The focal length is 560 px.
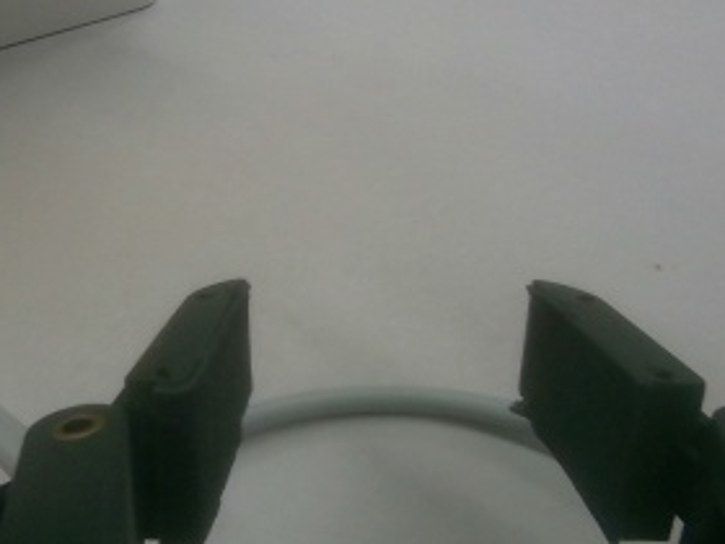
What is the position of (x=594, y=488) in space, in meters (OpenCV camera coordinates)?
(0.033, 0.031, 0.082)

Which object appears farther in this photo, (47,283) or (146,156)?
(146,156)

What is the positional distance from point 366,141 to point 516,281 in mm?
90

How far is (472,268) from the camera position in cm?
19.0

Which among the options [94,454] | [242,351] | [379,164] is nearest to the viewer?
[94,454]

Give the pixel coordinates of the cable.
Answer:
(379, 405)

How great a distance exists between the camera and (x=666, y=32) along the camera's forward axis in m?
0.278

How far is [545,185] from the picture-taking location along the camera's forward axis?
21.4 cm

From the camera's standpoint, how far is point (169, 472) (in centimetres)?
6.9

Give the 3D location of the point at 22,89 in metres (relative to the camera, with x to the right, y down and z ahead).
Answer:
(-0.172, -0.092, 0.276)

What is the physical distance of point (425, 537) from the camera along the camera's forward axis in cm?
13.7

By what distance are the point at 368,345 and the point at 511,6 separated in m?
0.221

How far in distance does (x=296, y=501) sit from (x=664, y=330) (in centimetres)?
11.9

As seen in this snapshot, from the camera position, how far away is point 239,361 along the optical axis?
3.51 inches

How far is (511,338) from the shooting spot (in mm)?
173

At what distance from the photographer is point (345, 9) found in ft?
1.015

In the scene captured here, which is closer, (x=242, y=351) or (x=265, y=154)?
(x=242, y=351)

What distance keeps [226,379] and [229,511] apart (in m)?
0.078
